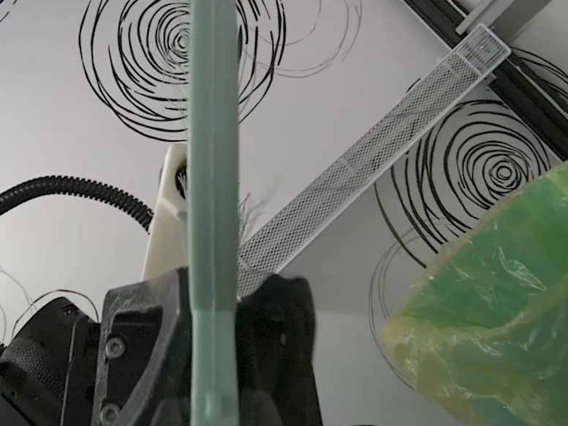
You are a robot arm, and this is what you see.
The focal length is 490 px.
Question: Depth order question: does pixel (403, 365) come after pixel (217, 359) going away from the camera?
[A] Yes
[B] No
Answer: A

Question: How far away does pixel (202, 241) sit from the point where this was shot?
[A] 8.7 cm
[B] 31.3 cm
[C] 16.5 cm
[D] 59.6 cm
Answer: A

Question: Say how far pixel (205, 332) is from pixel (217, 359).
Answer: 0.5 cm

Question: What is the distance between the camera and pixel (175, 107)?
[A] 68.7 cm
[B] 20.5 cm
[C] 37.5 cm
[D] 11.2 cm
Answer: A

